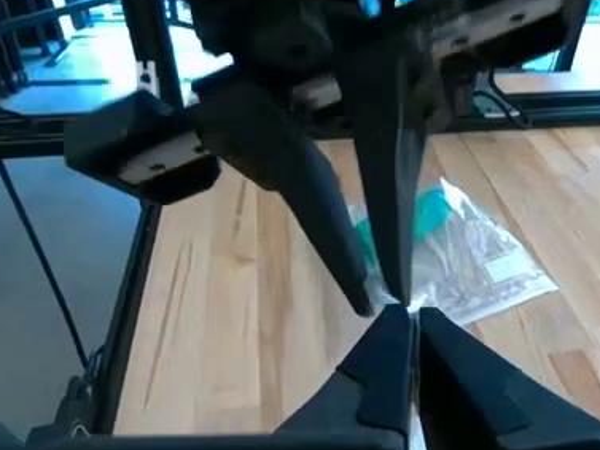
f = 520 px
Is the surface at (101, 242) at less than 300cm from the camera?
yes
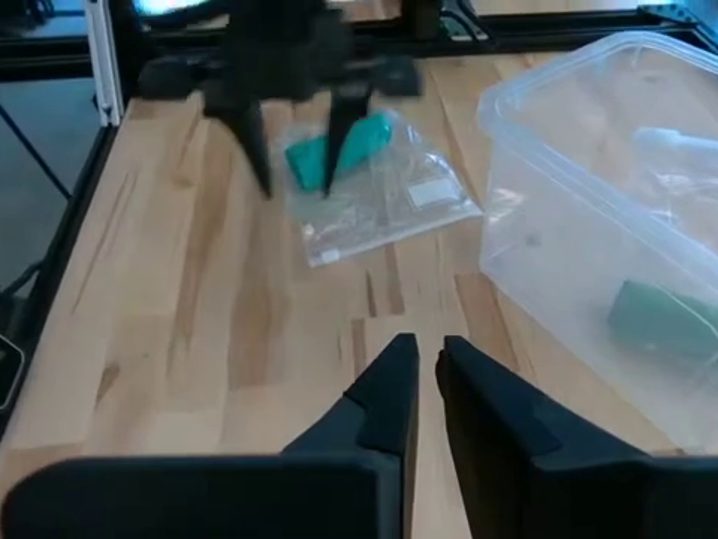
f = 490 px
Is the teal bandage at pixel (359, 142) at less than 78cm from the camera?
yes
